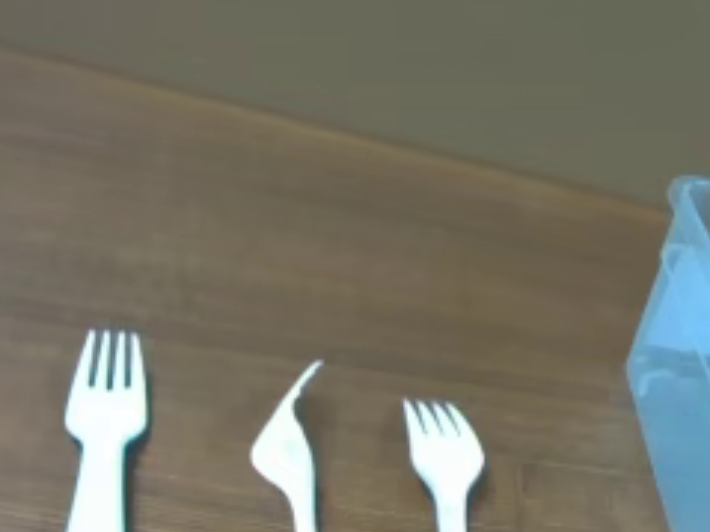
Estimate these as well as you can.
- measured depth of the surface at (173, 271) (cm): 45.8
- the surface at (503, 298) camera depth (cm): 49.2
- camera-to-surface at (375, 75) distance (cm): 61.3
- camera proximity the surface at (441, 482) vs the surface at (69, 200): surface at (441, 482)
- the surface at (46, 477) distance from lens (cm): 34.2
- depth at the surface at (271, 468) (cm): 35.8
